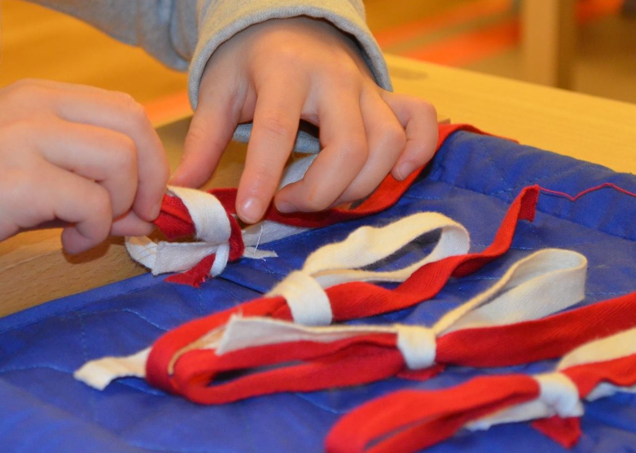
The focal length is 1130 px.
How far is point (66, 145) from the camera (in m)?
0.359
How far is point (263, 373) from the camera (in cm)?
33.9
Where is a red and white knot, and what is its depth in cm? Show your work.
Position in the image: (203, 237)
Endpoints: (131, 256), (239, 229)
Size in the image = sqrt((239 - 131)**2 + (256 - 229)**2) = 111 px
Real size ~ 4.0 cm
Depth = focal length * real size / size in the image = 1130 * 4.0 / 111 = 40.7 cm
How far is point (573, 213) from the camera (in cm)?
44.3
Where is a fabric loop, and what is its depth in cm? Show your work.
Position in the image: (304, 299)
Endpoints: (284, 279), (330, 323)
Size in the image = sqrt((330 - 284)**2 + (323 - 279)**2) = 64 px
Real size ~ 2.0 cm
Depth = focal length * real size / size in the image = 1130 * 2.0 / 64 = 35.3 cm
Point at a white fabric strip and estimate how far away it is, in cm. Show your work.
Position in the image: (409, 336)
Endpoints: (85, 375), (584, 279)
Size in the image = sqrt((584 - 85)**2 + (375 - 279)**2) = 508 px
Real size ~ 16.3 cm
Depth = focal length * real size / size in the image = 1130 * 16.3 / 508 = 36.3 cm
